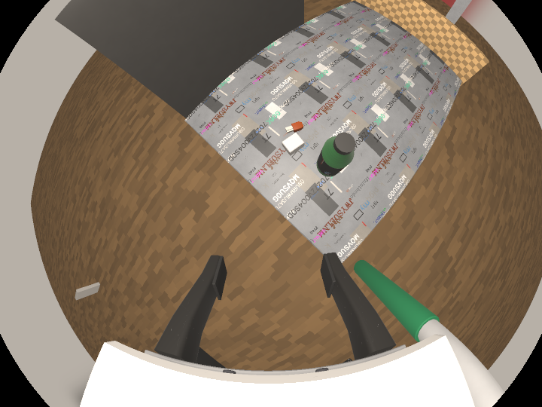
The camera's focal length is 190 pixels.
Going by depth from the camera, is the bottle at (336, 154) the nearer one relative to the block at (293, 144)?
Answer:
Yes
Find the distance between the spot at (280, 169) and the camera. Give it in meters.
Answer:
0.383 m
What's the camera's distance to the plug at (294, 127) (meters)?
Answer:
0.368 m
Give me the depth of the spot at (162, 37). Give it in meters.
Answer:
0.340 m
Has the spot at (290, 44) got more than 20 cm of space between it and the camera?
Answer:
Yes
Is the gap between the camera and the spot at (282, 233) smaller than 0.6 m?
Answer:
No
